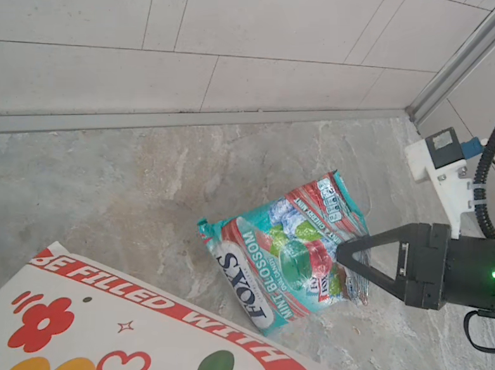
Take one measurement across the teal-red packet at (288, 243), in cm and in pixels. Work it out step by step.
True size ≈ 12.0 cm
Opposite edges: (273, 201), (314, 311)
Apparent size = √((314 − 273)² + (311 − 201)²) = 117 px
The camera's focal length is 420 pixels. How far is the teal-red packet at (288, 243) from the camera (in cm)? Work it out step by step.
Depth = focal length × true size / apparent size = 420 × 12.0 / 117 = 43.1 cm
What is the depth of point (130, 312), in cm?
21.3
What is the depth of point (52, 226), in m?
0.404
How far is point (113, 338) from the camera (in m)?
0.200
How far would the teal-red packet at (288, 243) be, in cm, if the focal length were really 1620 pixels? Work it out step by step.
Depth = focal length × true size / apparent size = 1620 × 12.0 / 117 = 166.2 cm
